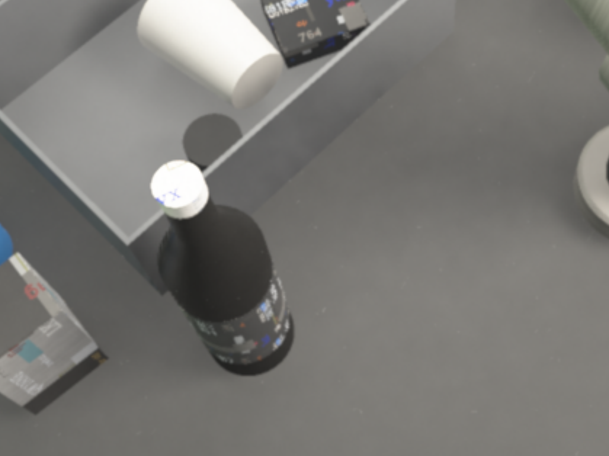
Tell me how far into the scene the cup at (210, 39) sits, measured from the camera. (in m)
0.906

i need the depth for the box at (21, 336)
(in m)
0.763

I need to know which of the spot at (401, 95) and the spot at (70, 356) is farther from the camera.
spot at (401, 95)

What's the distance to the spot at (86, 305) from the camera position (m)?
0.909

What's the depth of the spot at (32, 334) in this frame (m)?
0.766

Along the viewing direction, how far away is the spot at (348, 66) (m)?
0.864

